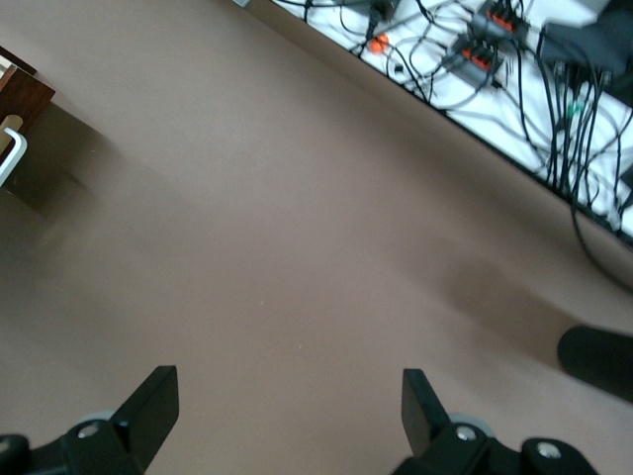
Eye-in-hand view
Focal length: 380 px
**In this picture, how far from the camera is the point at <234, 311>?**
65.9cm.

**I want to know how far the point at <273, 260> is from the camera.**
66.3cm.

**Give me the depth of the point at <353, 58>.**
68.5cm.

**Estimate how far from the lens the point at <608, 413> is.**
63.4cm.

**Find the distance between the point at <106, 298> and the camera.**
66.6cm.

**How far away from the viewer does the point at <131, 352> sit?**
65.9cm.

